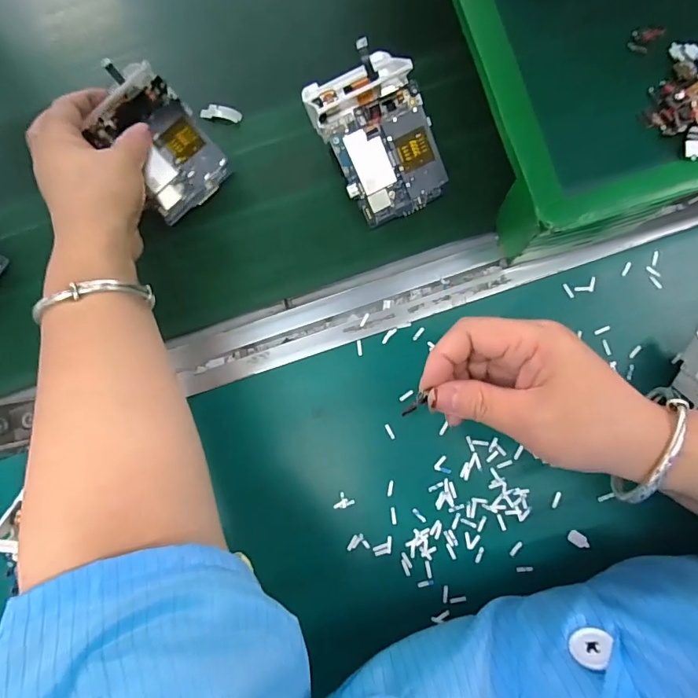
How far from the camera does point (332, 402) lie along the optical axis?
1.136 ft

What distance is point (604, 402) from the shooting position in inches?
8.38

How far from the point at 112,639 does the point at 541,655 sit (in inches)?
7.26

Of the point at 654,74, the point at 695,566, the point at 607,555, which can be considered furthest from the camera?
the point at 607,555

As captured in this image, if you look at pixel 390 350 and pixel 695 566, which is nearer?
pixel 695 566

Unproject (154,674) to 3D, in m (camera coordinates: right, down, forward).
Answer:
(-0.075, 0.125, 0.175)

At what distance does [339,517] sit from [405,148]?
27.4 cm

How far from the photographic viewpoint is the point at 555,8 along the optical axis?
0.281 meters

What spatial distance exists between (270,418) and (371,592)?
0.473 feet

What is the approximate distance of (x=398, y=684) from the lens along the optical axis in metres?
0.204

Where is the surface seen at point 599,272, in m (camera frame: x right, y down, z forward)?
(0.188, -0.058, 0.342)

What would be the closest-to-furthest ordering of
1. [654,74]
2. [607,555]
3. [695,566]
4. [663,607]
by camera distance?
[663,607] < [695,566] < [654,74] < [607,555]

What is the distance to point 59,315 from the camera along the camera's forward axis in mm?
248

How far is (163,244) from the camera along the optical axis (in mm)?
355

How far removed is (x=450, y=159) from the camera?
372mm

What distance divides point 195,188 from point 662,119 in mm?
314

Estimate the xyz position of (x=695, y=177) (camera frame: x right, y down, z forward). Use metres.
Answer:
(0.197, -0.098, 0.260)

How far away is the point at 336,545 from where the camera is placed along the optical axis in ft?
1.089

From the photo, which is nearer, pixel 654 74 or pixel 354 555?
pixel 654 74

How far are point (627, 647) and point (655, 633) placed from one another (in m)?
0.014

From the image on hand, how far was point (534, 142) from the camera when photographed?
0.268 meters

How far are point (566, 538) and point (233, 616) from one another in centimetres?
23.6

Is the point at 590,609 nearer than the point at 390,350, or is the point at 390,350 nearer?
the point at 590,609
